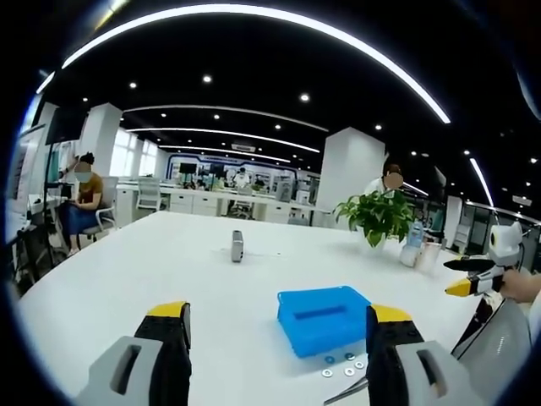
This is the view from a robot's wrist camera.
distance from camera to pixel (245, 346)? I need it in inches. Leave out the unit.
=> 8.4
Work out how far the container at (325, 318) is from the camera's viewpoint. I need it in inches. Leave out the unit.
=> 11.9
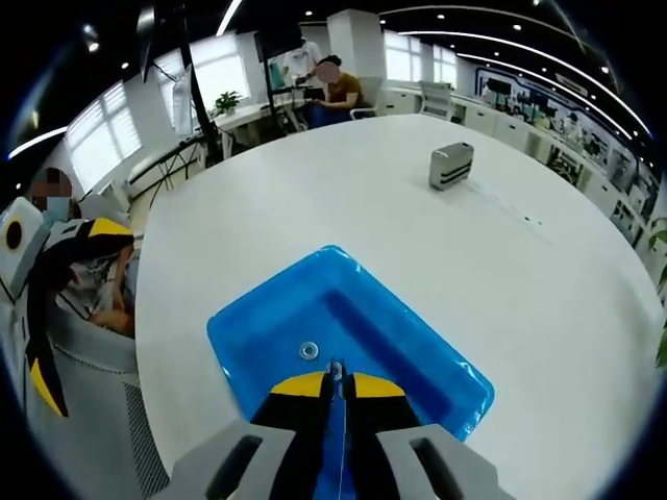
distance from camera to pixel (379, 256)? I need it in inches. Leave out the unit.
=> 9.3
Work out how far the washer at (310, 351) is from the camera's viewpoint. I need it in inches. Leave out the unit.
=> 6.7
